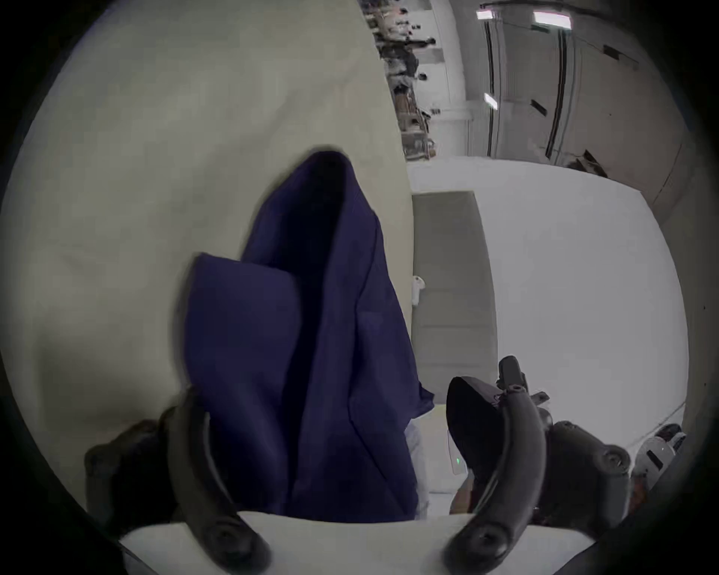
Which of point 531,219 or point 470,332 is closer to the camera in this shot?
point 470,332

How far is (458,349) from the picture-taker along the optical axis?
800mm

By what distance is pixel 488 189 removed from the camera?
113.7cm

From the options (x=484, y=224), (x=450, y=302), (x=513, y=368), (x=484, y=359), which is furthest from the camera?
(x=484, y=224)

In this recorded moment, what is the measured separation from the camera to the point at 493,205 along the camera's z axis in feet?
3.533

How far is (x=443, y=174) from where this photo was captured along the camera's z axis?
4.260 ft

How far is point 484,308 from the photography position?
82.1 cm

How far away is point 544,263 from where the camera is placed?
84.8cm

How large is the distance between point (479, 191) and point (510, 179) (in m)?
0.319

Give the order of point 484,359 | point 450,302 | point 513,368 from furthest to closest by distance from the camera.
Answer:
1. point 450,302
2. point 484,359
3. point 513,368

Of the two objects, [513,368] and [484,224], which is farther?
[484,224]

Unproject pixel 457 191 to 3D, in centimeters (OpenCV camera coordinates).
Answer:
(57.5, -56.9, 108.9)

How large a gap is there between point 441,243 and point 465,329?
436mm

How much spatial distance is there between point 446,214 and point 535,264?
1.827 ft

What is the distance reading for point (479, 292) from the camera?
2.796ft

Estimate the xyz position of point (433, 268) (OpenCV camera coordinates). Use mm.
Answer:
(347, -93, 961)

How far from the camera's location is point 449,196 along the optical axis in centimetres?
109.3

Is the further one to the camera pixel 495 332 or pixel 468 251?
pixel 468 251

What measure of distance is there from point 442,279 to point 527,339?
19.78 inches

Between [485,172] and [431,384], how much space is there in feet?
4.695

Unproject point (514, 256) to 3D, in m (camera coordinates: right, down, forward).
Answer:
(0.807, -0.166, 0.917)

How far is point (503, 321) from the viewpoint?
2.709ft

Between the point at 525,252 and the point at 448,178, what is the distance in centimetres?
73.0
